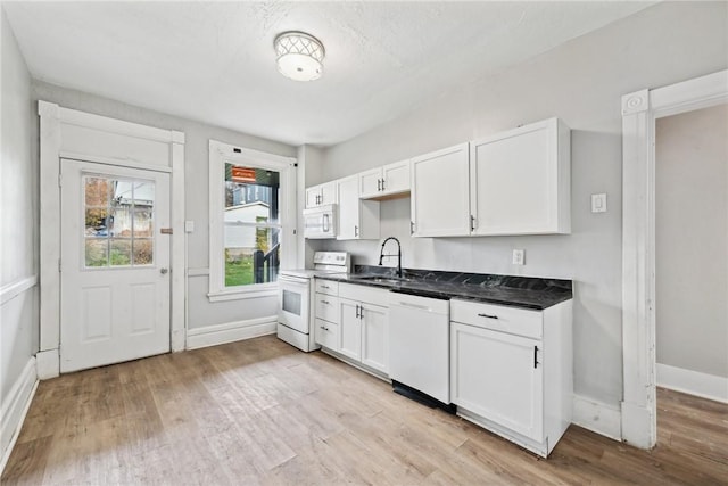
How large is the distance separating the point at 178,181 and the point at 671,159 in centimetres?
469

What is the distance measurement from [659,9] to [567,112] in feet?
2.15

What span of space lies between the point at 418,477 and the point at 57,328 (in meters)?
3.31

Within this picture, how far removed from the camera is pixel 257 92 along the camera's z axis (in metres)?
2.93

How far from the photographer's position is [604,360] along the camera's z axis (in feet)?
6.64

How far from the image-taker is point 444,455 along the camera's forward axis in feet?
5.84

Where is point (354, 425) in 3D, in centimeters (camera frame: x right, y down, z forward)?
(-6, 121, 209)

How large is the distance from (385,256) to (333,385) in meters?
1.48

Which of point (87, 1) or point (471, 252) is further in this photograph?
point (471, 252)

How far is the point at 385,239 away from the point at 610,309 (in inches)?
83.6

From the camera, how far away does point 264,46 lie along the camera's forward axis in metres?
2.24

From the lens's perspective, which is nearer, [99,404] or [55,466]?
[55,466]

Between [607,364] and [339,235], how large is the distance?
2.70 metres

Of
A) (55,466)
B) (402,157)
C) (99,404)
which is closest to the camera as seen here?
(55,466)

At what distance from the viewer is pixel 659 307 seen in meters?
2.69

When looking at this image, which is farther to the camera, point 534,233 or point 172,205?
point 172,205

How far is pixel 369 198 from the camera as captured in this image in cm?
347

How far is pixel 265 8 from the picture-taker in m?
1.89

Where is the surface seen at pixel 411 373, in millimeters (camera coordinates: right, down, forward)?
(362, 1003, 2410)

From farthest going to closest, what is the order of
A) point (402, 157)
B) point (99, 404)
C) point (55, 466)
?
point (402, 157), point (99, 404), point (55, 466)

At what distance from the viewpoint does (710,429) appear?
1.99 metres

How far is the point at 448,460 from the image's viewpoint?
1743 mm

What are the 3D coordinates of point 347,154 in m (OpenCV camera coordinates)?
(-0.22, -1.17, 4.16)
